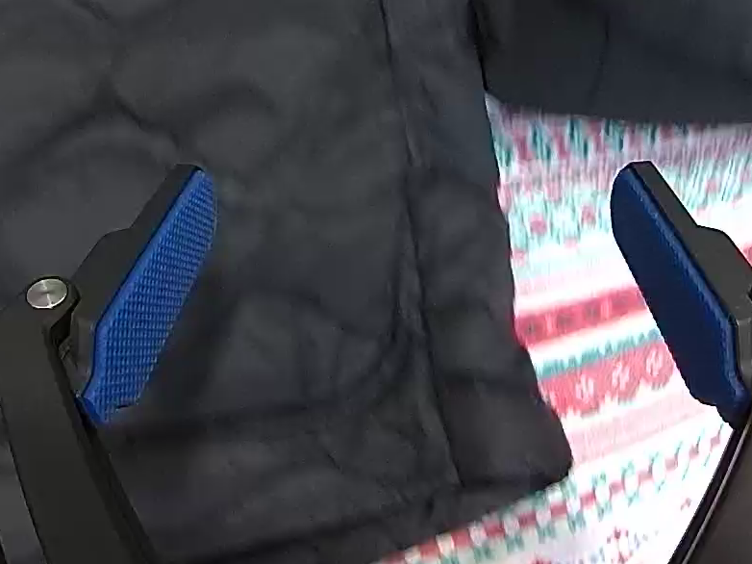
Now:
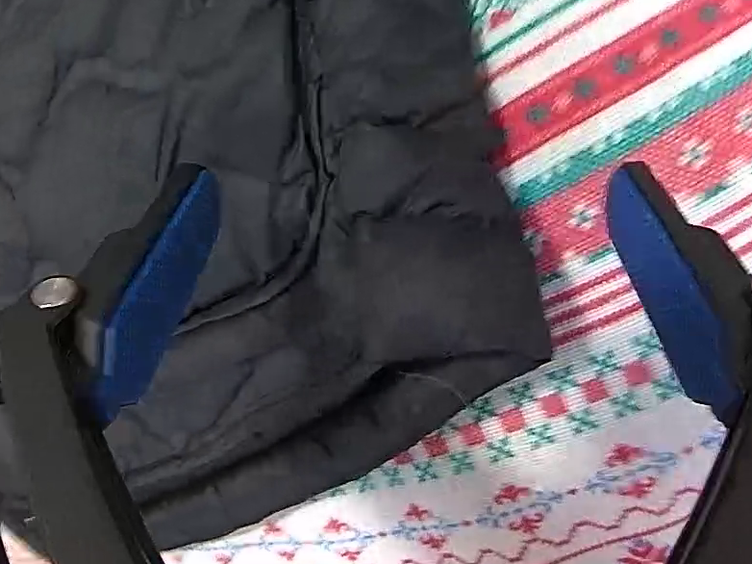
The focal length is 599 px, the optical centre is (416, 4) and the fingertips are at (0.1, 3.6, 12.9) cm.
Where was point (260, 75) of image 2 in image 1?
[376, 242]
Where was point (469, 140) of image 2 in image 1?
[510, 333]
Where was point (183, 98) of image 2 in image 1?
[291, 231]
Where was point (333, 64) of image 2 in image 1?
[436, 256]
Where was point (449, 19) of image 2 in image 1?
[508, 249]
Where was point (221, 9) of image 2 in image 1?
[343, 170]
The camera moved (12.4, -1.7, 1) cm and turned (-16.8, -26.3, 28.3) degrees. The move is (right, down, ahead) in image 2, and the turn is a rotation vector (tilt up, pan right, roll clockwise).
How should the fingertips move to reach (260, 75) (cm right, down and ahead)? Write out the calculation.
Match in image 1: (376, 242)
Lens distortion: small
Without the rotation = (376, 242) rotated by (16.8, 26.3, -28.3) degrees = (731, -6)
Shift in x = 731 - 260 = 471 px
Pixels from centre = 731 - 416 = 315 px
Depth = (focal length * move right - pixels from centre * move ahead) / shift = (599 * 12.4 - 315 * 1) / 471 = (7427.6 - 315) / 471 = 7112.6 / 471 = 15.1 cm
Right of the camera ≈ -4.1 cm
Down from the camera ≈ 1.8 cm
Offset = (right, down, depth) - fingertips = (-4.1, 1.8, 15.1) - (0.1, 3.6, 12.9) = (-4.2, -1.8, 2.2) cm
Between the fingers? no
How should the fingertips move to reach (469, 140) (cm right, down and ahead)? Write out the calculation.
Match in image 1: (510, 333)
Lens distortion: too large to triangulate
Depth ≈ 13.8 cm
Right of the camera = (x - centre x) * depth / focal length = (469 - 416) * 13.8 / 599 = 1.2 cm
Down from the camera = (y - centre y) * depth / focal length = (140 - 4) * 13.8 / 599 = 3.1 cm
Offset = (right, down, depth) - fingertips = (1.2, 3.1, 13.8) - (0.1, 3.6, 12.9) = (1.1, -0.5, 0.9) cm
Between the fingers? maybe
